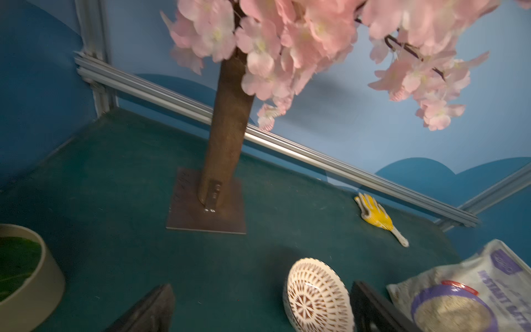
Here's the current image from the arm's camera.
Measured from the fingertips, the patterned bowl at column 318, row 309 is 27 cm away.
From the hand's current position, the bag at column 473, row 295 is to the right.
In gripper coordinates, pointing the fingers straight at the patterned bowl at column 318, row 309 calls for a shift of 9 cm right and 22 cm down.
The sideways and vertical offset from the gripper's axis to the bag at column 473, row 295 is 34 cm right and 20 cm down.
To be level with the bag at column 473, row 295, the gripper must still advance 12 cm.
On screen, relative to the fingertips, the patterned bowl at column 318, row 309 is lower.
